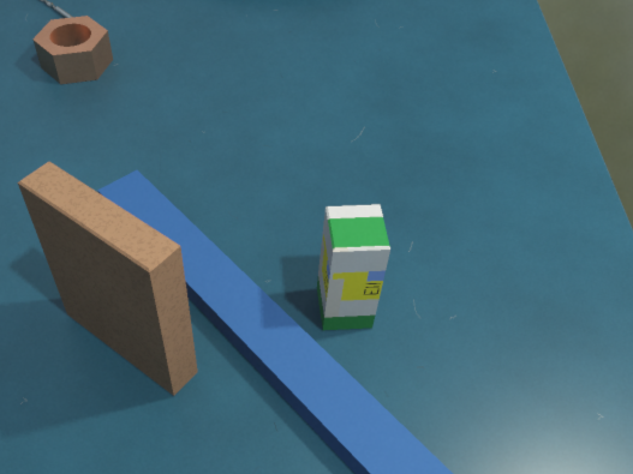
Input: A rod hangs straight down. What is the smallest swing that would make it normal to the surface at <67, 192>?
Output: 0 degrees
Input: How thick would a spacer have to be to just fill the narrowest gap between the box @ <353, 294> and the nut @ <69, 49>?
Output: 203 mm
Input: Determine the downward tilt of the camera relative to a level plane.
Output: 48 degrees
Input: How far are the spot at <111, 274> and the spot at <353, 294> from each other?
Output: 101 mm
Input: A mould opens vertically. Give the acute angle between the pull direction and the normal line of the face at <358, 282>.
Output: 90 degrees
